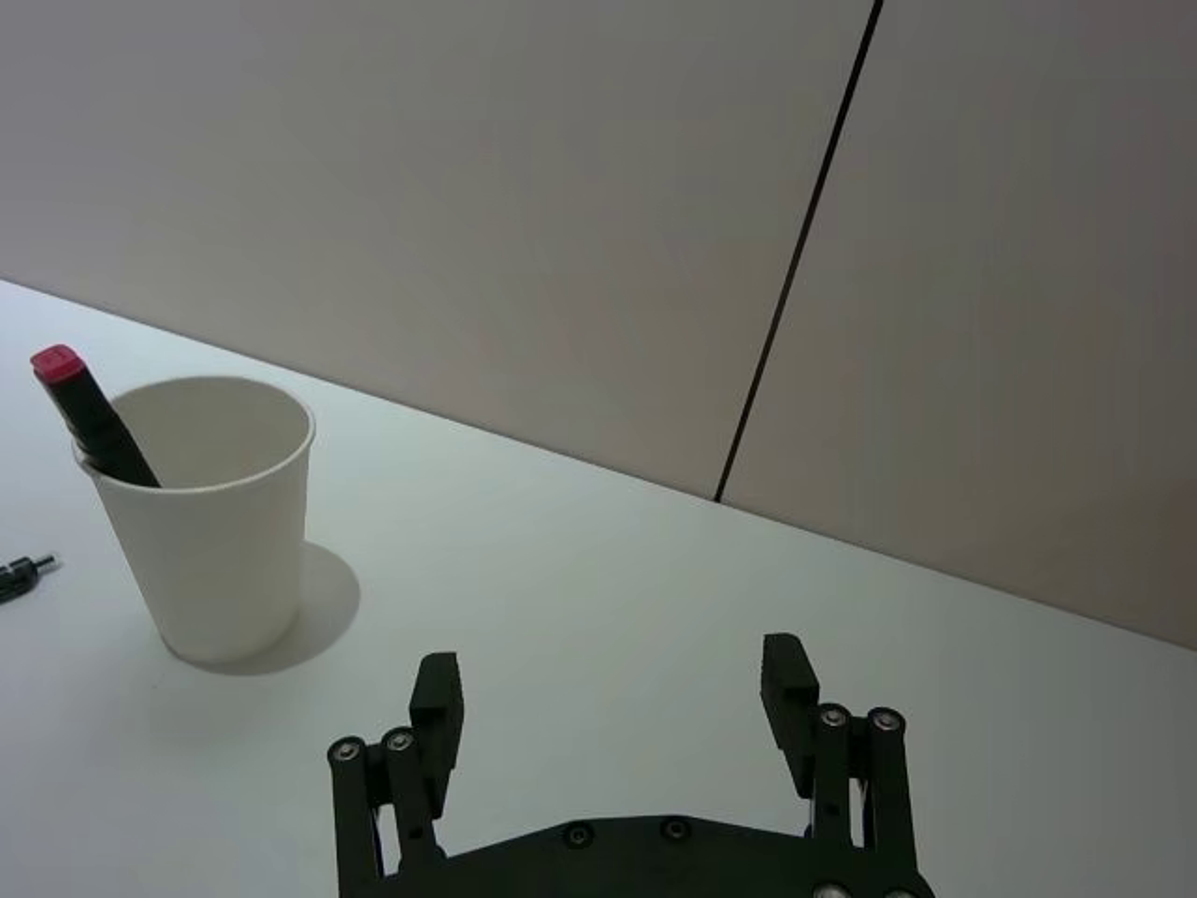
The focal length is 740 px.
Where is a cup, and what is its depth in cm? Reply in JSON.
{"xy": [210, 541], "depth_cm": 28.8}
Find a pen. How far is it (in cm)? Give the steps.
Position in the image: (105, 444)
Edges: (46, 349), (131, 484)
Apparent span = sqrt((131 - 46)^2 + (484 - 349)^2) = 160 px
True span: about 5.8 cm
Distance from the camera = focal length * true span / apparent span = 740 * 5.8 / 160 = 26.8 cm
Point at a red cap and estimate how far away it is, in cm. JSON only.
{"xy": [57, 363], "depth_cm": 24.2}
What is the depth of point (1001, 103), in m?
0.344
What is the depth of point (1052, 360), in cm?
39.6
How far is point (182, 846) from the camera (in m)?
0.283
